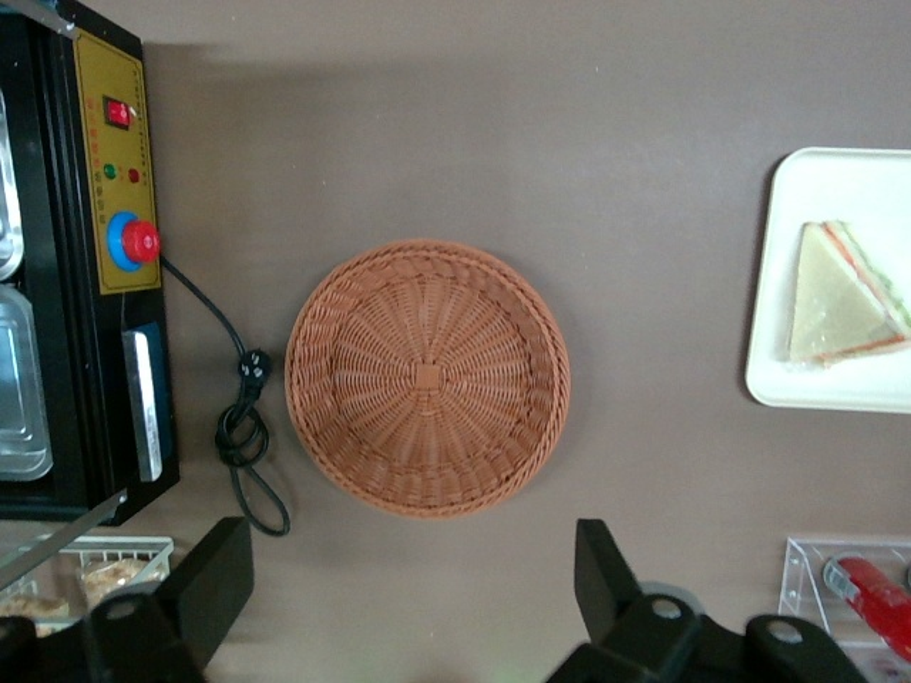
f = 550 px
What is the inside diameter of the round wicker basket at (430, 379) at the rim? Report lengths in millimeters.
273
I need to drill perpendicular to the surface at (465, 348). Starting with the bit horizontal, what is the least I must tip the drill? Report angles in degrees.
90
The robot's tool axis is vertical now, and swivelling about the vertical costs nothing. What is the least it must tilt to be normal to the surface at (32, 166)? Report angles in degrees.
2
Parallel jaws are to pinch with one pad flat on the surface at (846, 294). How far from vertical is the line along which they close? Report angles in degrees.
5
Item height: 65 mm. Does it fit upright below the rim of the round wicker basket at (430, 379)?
No.
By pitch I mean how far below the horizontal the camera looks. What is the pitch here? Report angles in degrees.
79
